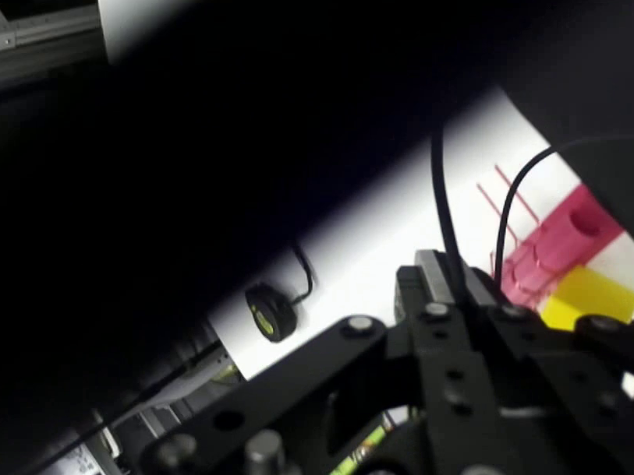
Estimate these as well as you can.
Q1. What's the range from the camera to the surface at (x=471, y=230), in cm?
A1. 49.2 cm

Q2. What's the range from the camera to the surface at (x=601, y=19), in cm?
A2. 33.3 cm

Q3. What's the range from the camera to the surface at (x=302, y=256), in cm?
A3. 72.3 cm

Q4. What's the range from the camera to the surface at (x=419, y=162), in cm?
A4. 49.9 cm

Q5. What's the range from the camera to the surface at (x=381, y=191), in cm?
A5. 55.3 cm

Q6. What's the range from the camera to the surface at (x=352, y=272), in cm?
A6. 65.6 cm

